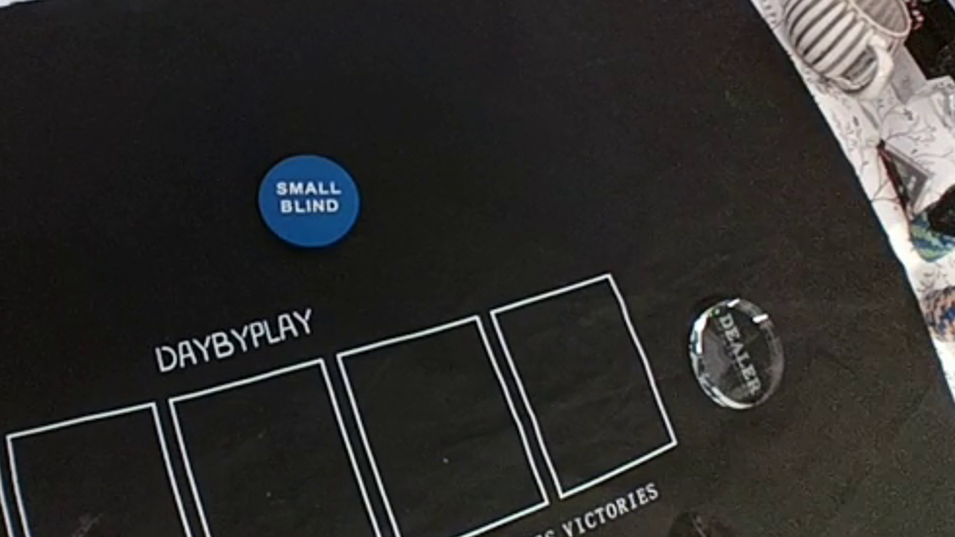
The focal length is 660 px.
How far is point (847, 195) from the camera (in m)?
0.40
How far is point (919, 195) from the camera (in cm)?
40.8
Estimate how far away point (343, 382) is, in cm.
28.7
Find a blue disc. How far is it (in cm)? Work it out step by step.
Position in the image: (310, 197)
Opposite edges: (259, 201), (358, 201)
Apparent size = 358 − 259 = 99 px
Physical size ≈ 4.8 cm
Depth = focal length × physical size / apparent size = 660 × 4.8 / 99 = 32.0 cm
